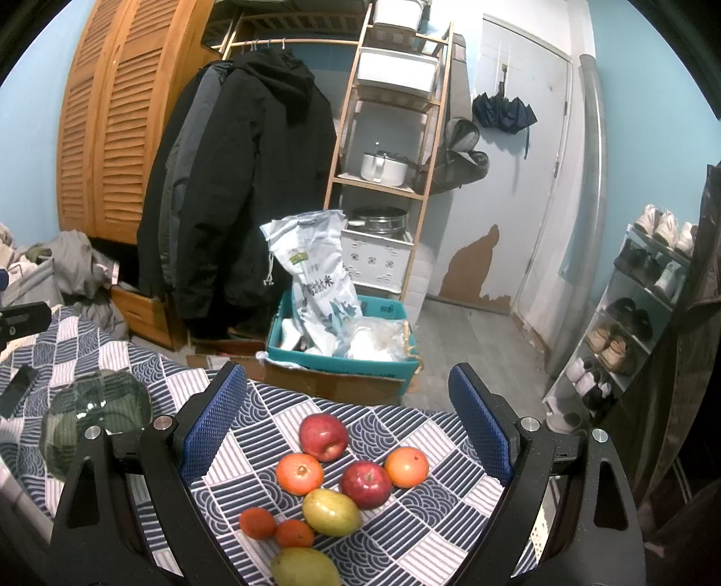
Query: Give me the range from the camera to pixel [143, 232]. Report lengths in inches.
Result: 25
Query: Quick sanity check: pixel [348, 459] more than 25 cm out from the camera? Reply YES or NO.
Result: YES.
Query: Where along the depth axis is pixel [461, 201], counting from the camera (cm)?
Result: 147
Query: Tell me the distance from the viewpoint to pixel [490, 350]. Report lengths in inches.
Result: 53
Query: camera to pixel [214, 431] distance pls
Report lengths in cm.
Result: 8
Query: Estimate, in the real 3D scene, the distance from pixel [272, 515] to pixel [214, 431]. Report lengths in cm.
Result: 31
